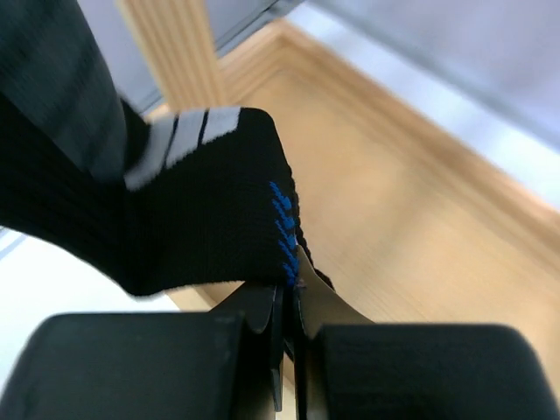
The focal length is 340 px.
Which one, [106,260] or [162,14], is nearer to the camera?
[106,260]

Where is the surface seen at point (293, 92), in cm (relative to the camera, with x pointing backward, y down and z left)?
(-34.5, -11.9, -0.9)

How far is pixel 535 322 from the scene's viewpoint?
26.2cm

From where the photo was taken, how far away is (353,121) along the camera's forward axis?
328 mm

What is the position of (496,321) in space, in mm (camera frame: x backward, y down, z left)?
(-263, 86, -165)

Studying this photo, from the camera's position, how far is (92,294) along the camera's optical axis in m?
0.281

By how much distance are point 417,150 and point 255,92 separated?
166 mm

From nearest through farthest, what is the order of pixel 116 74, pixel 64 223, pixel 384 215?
pixel 64 223 → pixel 384 215 → pixel 116 74

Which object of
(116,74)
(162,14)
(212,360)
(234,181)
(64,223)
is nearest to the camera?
(212,360)

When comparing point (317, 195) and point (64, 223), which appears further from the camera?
point (317, 195)

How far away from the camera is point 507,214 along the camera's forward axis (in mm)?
269

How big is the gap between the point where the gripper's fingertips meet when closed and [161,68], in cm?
15.8

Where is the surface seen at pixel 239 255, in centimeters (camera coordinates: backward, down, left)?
(-10.9, 1.4, 1.4)

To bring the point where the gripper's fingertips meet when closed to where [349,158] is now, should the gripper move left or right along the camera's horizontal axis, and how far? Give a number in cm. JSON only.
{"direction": "right", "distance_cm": 5.9}

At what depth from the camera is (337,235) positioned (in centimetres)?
29.1

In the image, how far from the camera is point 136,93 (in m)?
0.386

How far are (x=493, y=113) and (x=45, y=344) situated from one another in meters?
0.410

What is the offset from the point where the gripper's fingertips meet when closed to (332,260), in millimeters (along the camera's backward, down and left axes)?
(-134, 22, -39)

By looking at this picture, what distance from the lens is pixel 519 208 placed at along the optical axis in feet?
0.840

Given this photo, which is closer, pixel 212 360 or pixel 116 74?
pixel 212 360

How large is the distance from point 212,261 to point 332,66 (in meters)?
0.252

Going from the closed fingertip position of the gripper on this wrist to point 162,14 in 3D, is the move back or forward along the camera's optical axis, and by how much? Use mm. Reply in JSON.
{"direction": "forward", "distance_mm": 45}

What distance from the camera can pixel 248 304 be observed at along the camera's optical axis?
8.4cm

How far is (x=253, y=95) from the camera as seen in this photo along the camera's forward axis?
34.1 cm

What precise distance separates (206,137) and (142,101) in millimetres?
305

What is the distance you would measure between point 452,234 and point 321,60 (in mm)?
193

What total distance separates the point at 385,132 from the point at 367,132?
0.72 inches
